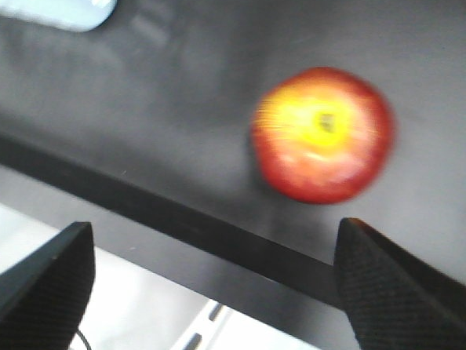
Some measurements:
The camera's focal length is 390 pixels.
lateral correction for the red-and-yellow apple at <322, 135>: Right
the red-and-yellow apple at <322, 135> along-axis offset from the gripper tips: 8.4 centimeters
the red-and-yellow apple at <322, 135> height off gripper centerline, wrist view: Up: 0.8 centimeters
